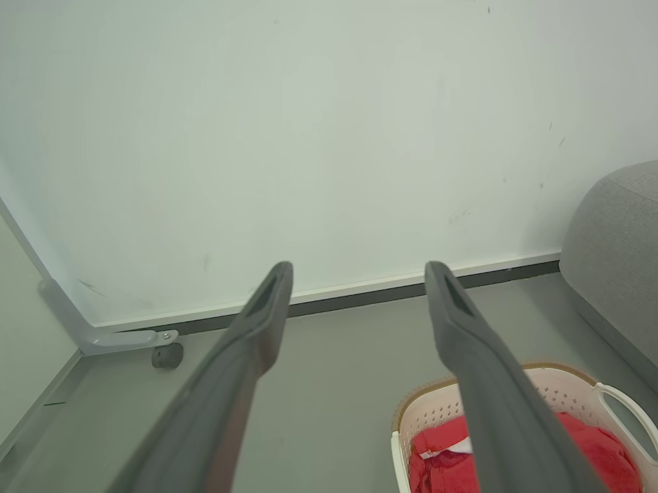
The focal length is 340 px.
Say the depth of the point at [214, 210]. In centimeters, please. Close to 68.3 cm.
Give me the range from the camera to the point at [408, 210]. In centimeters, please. I'd estimate 71.5 cm.
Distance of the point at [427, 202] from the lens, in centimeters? Approximately 70.8 cm.
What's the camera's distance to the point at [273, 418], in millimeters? Roughly 596 mm.
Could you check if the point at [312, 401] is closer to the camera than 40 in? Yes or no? Yes.
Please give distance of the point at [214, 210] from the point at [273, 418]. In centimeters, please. 41.4 cm or so.
